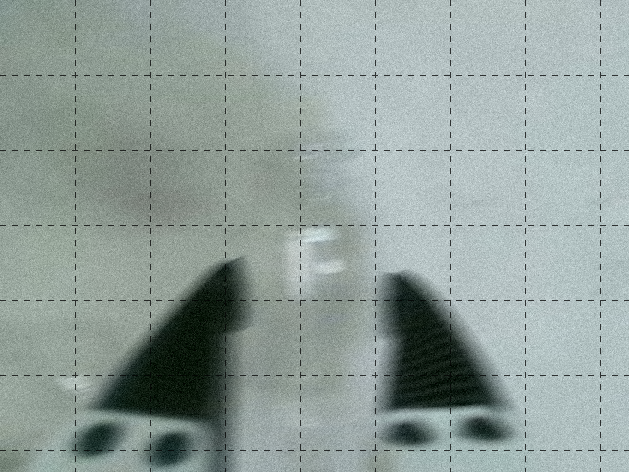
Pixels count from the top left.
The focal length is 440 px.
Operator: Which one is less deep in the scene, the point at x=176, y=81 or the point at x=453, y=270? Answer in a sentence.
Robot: Comparing how far the point at x=176, y=81 and the point at x=453, y=270 are from the camera, the nearer is the point at x=176, y=81.
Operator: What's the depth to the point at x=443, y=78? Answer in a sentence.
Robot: The point at x=443, y=78 sits 0.12 meters from the camera.
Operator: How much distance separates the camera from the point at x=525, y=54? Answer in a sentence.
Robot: Looking through the camera, the point at x=525, y=54 is about 0.12 meters away.
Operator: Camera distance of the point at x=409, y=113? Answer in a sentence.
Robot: The z-distance from the camera to the point at x=409, y=113 is 0.13 meters.
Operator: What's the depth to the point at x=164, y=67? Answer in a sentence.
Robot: The point at x=164, y=67 has a depth from the camera of 0.13 meters.
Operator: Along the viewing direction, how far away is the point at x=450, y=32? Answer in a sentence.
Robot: From the viewpoint of this photo, the point at x=450, y=32 is 0.12 meters away.
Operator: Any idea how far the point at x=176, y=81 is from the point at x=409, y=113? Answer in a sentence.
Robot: The point at x=176, y=81 and the point at x=409, y=113 sit about 0.07 meters from each other.
